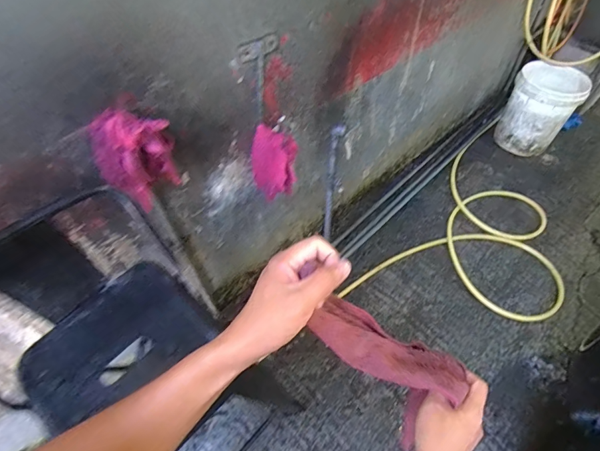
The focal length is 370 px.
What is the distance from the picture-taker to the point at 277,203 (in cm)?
128.0

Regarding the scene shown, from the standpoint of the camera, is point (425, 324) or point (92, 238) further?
point (425, 324)

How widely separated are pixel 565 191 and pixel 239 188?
167.6 centimetres

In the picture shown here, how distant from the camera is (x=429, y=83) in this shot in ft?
5.17

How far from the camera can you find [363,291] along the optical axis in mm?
1549

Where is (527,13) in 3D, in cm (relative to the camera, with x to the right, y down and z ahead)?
(110.1, -102.4, 180.9)

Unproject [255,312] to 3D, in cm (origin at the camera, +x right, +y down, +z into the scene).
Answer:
(-4.0, 7.9, 34.1)

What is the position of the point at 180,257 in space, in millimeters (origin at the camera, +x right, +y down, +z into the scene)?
(-345, 93, 1083)

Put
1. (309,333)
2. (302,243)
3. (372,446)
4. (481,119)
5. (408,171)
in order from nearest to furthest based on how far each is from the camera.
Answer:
1. (302,243)
2. (372,446)
3. (309,333)
4. (408,171)
5. (481,119)

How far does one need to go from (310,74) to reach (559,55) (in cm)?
175.2

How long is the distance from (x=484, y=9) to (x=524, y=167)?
834 millimetres

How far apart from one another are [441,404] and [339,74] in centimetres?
94.9

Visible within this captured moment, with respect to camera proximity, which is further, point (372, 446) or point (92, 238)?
point (372, 446)

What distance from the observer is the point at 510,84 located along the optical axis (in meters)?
2.11

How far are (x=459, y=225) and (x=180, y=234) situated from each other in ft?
4.20

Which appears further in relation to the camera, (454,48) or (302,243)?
(454,48)

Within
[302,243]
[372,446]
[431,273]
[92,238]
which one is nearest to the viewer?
[302,243]

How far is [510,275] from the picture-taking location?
1.60m

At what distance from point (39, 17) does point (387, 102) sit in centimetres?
112.7

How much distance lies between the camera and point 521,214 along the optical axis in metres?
1.75

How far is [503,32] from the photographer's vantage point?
179.7 centimetres

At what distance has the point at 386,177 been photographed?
1810 mm

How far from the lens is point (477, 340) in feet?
4.71
